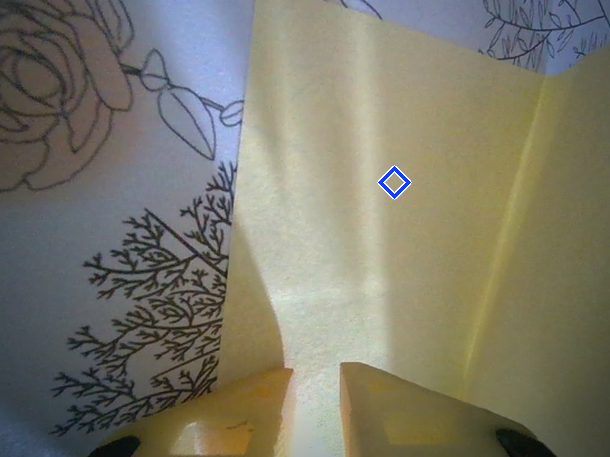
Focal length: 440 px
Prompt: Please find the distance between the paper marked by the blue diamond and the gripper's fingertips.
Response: 4.7 cm

